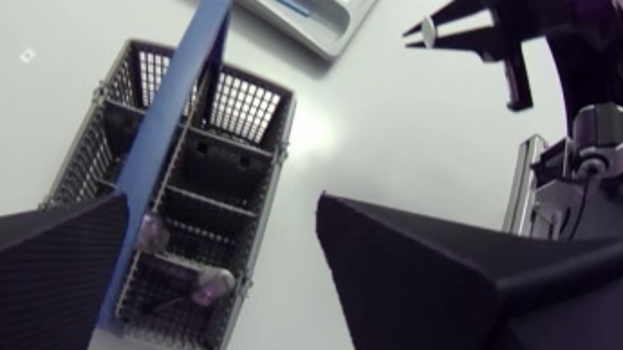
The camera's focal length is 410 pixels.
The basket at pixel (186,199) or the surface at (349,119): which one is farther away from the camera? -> surface at (349,119)
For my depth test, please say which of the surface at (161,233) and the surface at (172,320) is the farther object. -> surface at (172,320)
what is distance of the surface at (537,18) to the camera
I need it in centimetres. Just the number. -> 27.9
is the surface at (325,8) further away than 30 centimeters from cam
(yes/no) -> Yes
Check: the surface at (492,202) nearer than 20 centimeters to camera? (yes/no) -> No
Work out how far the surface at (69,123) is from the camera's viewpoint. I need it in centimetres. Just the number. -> 37.4
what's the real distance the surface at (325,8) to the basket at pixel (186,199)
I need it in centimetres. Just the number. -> 34.1
